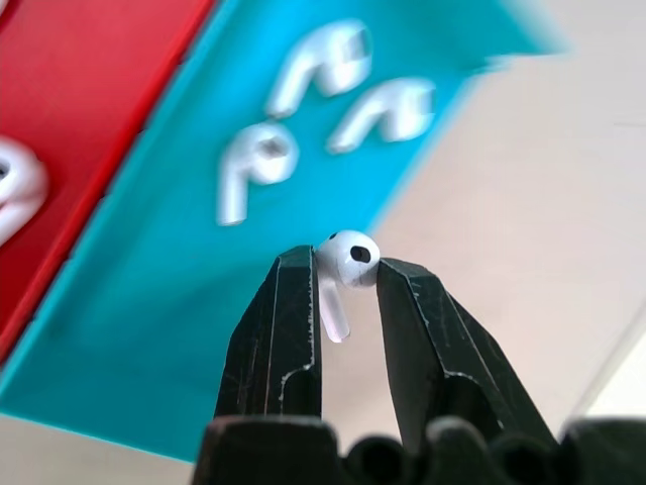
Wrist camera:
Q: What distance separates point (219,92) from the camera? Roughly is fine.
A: 0.11 metres
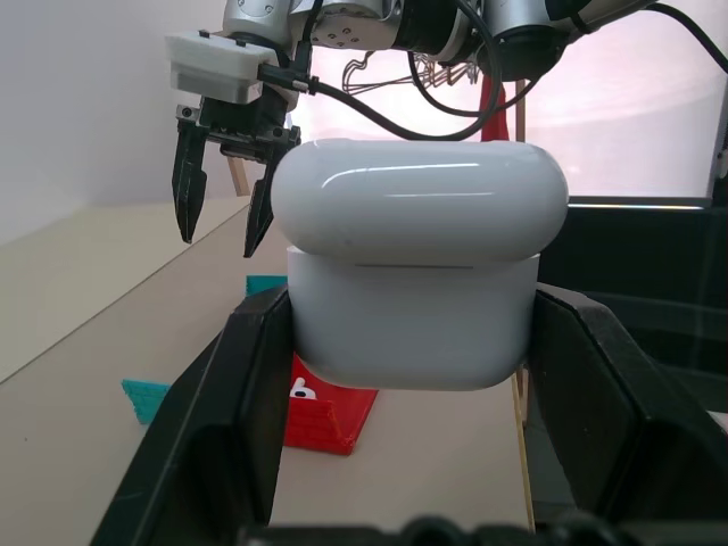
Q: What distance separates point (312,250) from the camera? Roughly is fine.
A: 0.08 metres
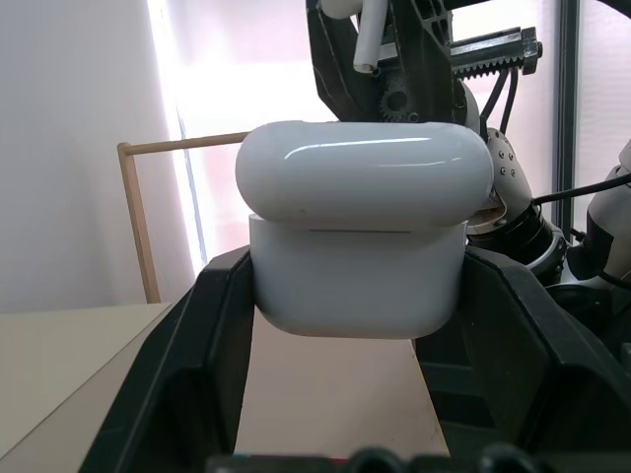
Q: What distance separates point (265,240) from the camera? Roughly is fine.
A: 0.09 metres
